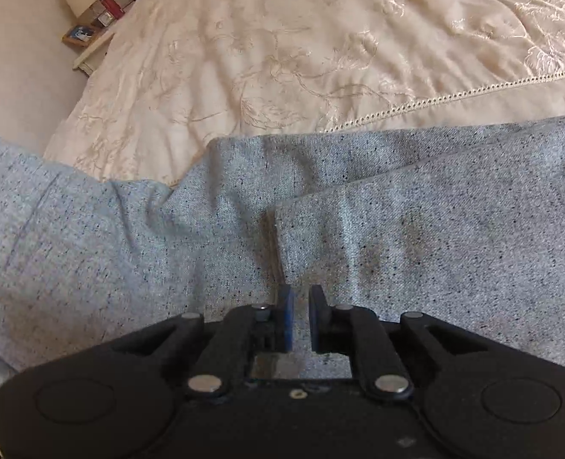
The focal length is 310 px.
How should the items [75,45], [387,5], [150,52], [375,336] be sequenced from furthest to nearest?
[75,45] > [150,52] > [387,5] > [375,336]

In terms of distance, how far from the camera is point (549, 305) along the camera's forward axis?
123 millimetres

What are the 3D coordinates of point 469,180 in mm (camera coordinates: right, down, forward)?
(116, -30, 171)

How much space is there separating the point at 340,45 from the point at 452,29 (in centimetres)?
11.5

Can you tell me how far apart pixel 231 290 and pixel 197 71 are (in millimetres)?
313

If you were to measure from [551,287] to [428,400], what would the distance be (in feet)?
0.465

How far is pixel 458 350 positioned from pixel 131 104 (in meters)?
0.517

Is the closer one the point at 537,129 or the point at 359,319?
the point at 359,319

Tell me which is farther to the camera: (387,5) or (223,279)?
(387,5)

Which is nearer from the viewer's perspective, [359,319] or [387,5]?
[359,319]

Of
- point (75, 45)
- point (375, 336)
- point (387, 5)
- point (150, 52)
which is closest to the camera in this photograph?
point (375, 336)

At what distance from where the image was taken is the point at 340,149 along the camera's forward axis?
0.221m

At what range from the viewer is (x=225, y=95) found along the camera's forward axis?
32.3 cm

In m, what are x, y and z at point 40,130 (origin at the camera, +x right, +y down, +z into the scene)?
(-1.203, -0.467, 1.165)

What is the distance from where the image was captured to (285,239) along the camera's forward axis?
202mm

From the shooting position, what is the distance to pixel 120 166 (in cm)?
36.6

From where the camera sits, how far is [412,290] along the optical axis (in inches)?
6.33

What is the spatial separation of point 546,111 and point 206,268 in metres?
0.283

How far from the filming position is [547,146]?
0.499 ft

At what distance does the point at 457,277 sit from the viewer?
0.503 feet

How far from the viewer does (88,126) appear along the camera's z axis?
47.7 centimetres

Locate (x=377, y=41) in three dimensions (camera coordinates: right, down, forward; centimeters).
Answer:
(9.1, -18.2, 25.7)

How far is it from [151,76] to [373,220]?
17.62 inches
